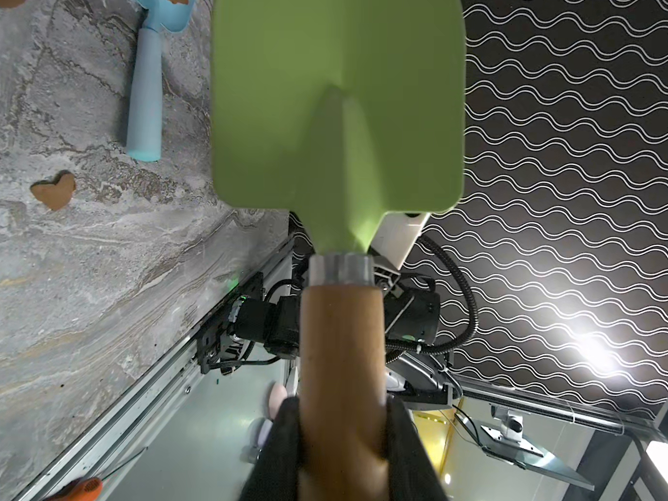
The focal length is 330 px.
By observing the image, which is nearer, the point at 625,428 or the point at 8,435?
the point at 8,435

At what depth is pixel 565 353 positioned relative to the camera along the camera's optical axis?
2.525 feet

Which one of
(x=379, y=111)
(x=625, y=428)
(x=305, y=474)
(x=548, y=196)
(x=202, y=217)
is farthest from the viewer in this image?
(x=625, y=428)

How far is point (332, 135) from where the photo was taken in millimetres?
92

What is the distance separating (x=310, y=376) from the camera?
81 millimetres

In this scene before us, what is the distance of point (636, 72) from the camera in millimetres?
556

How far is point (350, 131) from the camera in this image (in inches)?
3.61

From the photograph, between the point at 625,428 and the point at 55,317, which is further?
the point at 625,428

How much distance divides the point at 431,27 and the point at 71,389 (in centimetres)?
36.1

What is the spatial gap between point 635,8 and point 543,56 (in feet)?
0.514

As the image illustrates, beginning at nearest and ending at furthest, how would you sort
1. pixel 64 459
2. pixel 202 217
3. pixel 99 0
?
pixel 99 0, pixel 64 459, pixel 202 217

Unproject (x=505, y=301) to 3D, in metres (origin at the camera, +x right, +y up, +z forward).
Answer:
(0.411, -0.112, 0.759)

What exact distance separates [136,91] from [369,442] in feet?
1.001

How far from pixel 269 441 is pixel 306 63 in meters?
0.091

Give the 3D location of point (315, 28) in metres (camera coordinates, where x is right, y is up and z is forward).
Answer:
(-0.005, 0.060, 0.091)

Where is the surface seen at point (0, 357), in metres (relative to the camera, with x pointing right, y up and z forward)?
(-0.222, -0.066, 0.231)

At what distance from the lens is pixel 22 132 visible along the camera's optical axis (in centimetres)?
21.4

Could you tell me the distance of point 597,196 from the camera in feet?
2.078

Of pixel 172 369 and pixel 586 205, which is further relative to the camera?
pixel 586 205

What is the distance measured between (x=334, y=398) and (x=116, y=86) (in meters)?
0.306

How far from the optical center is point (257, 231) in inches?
23.91

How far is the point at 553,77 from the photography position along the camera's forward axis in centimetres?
58.9

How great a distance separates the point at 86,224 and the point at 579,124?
2.572 feet
